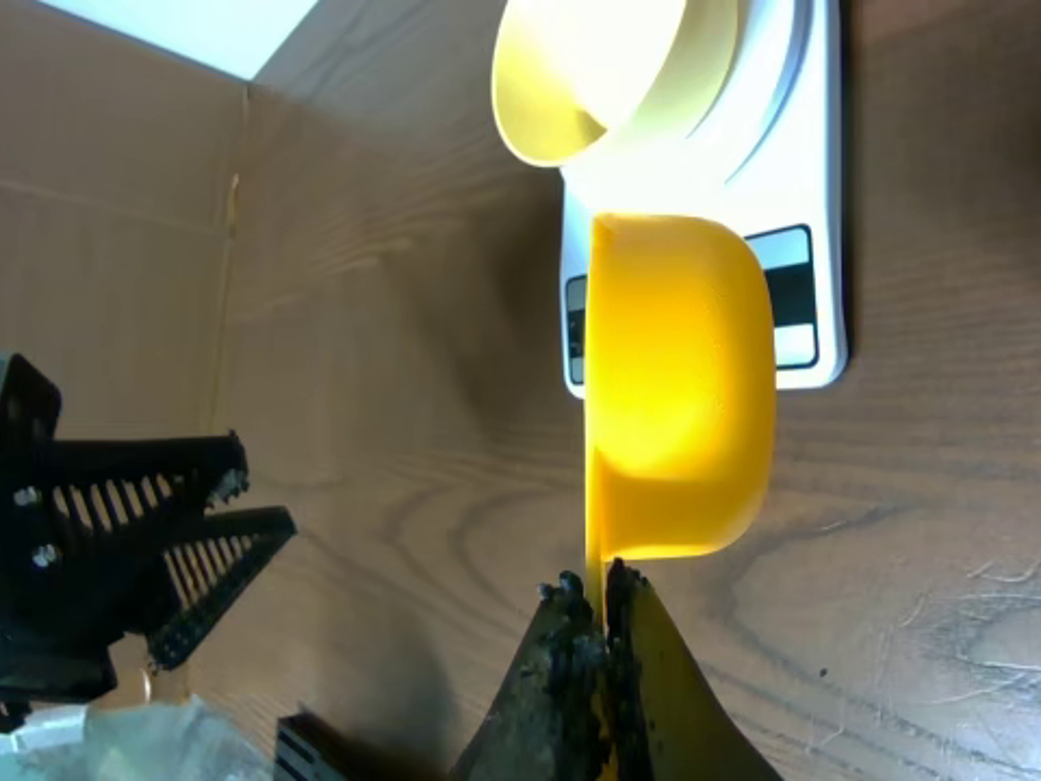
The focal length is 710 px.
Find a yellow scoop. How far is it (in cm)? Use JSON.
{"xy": [679, 315], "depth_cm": 10.1}
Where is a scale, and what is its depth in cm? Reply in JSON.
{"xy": [747, 174], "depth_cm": 28.9}
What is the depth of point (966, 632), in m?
0.231
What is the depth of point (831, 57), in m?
0.272
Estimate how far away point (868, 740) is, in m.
0.250
